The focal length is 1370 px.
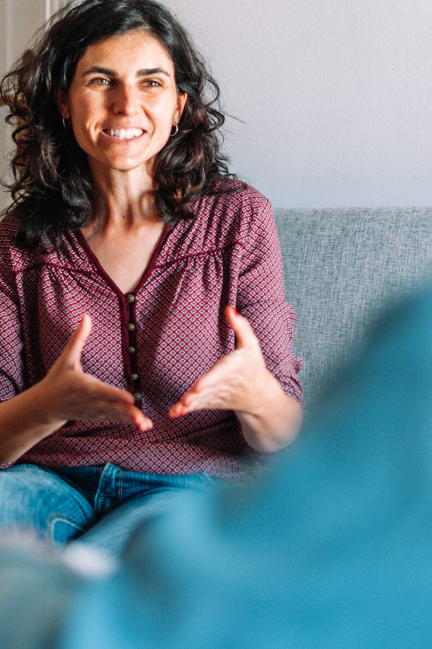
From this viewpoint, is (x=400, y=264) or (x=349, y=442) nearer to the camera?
(x=349, y=442)

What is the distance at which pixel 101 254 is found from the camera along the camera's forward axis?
6.74 ft

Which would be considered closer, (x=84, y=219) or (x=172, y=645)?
(x=172, y=645)

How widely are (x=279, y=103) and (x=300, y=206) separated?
19cm

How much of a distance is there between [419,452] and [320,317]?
5.20ft

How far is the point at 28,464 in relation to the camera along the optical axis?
1939mm

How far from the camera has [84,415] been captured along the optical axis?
171cm

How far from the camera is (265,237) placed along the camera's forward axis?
205 cm

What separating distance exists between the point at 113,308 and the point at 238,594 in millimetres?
1418

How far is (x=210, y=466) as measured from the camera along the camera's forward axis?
192 centimetres

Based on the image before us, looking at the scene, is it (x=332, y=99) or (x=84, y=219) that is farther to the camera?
(x=332, y=99)

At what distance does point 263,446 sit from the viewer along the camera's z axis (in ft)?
6.24

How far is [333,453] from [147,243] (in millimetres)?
1473

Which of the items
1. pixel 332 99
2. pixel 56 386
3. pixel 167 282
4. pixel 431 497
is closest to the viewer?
pixel 431 497

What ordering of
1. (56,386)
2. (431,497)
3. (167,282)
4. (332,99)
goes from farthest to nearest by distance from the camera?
(332,99)
(167,282)
(56,386)
(431,497)

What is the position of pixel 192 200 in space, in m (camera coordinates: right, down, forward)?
(-0.04, -0.19, 2.07)

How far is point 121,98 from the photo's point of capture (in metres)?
2.05

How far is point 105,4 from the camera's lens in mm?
2111

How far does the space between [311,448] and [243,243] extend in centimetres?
144

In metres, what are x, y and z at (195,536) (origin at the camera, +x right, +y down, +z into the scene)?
(-0.01, 0.10, 0.63)

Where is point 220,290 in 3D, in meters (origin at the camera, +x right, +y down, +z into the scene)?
(0.01, -0.05, 2.01)

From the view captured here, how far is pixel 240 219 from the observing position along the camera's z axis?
2.05 metres

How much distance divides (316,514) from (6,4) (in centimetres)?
242
